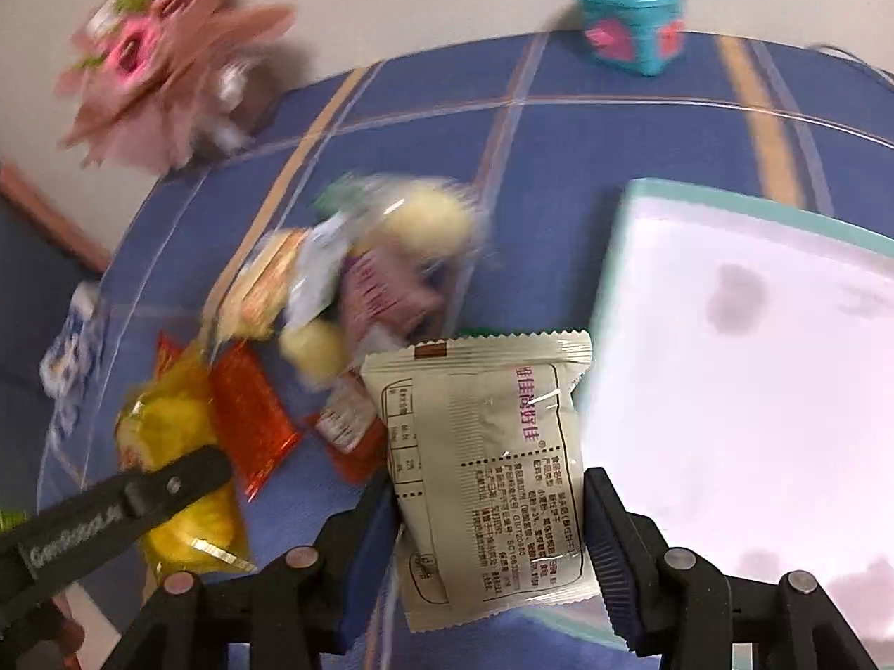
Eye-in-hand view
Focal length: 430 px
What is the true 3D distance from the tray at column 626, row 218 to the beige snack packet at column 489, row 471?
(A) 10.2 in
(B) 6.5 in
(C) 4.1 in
(B) 6.5 in
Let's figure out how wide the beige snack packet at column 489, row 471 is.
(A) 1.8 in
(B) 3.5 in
(A) 1.8 in
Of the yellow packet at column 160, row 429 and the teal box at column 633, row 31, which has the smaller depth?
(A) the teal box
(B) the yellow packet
(B) the yellow packet
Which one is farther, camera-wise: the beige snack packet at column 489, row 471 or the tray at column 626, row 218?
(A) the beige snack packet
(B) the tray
(B) the tray
